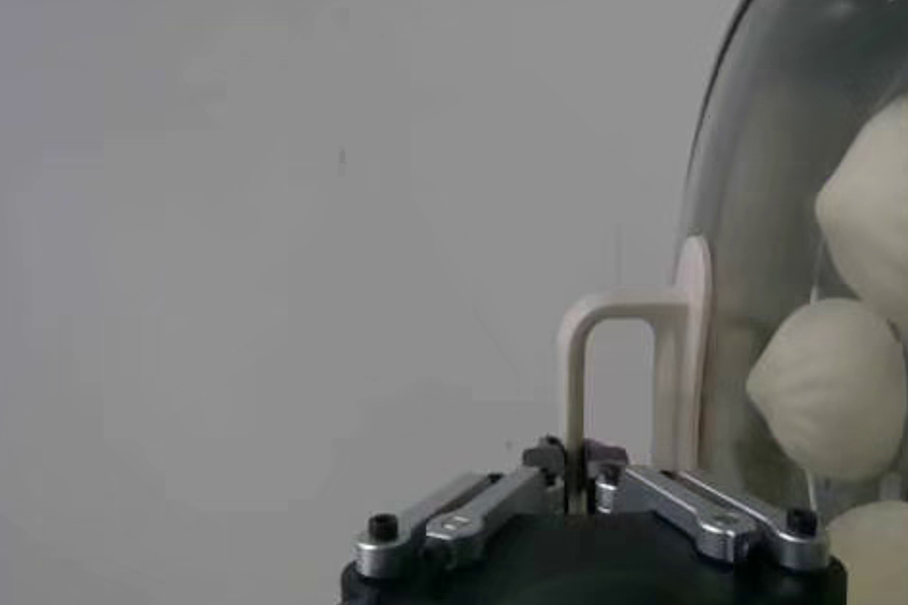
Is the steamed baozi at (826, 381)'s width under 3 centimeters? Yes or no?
No
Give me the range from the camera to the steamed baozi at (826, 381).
25.1 centimeters
